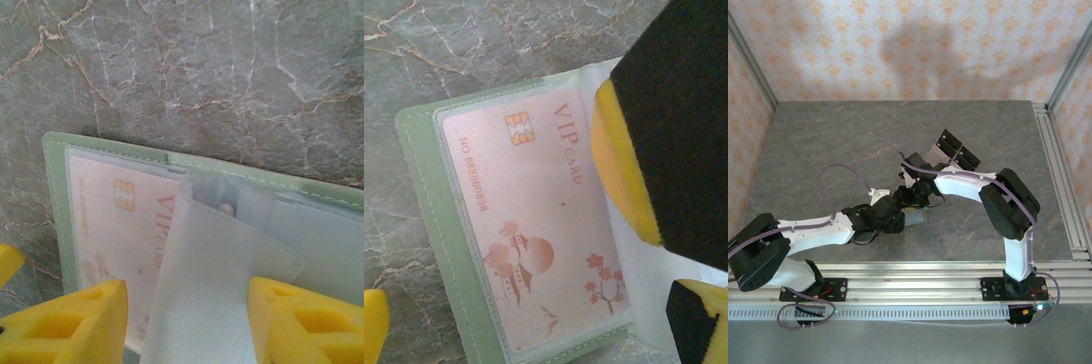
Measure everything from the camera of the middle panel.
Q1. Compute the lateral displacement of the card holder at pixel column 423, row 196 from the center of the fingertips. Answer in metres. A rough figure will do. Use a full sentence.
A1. Seen from the wrist camera, the card holder at pixel column 423, row 196 is offset from the fingertips by 0.04 m left.

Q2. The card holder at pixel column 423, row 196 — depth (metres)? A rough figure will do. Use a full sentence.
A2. The distance from the camera to the card holder at pixel column 423, row 196 comes out to 0.11 m.

